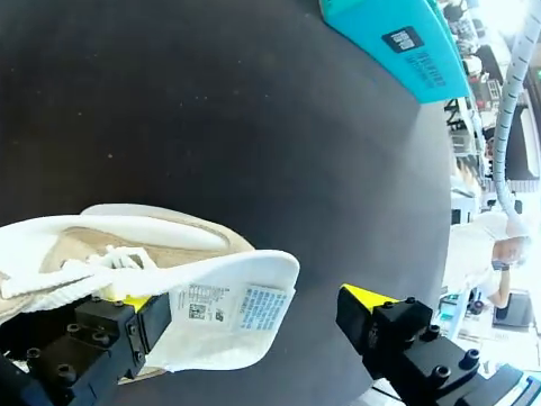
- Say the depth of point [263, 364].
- Roughly 20.4 cm.
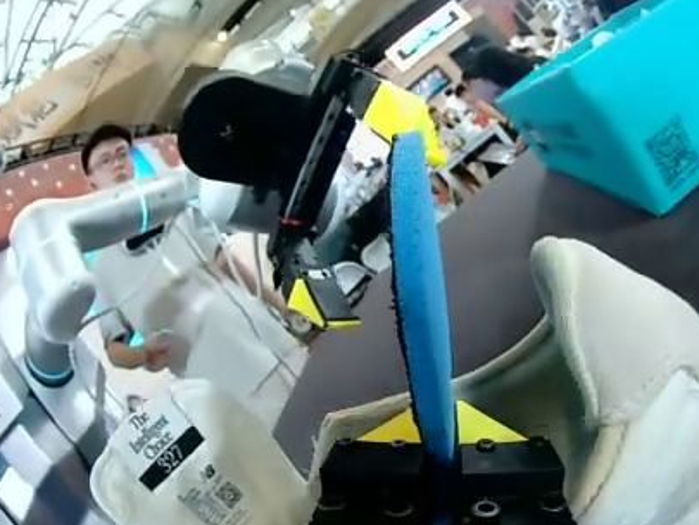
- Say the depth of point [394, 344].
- Roughly 46.9 cm.
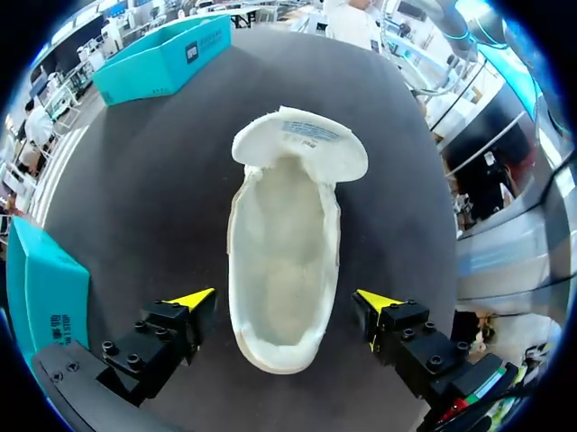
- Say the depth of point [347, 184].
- Roughly 26.9 cm.
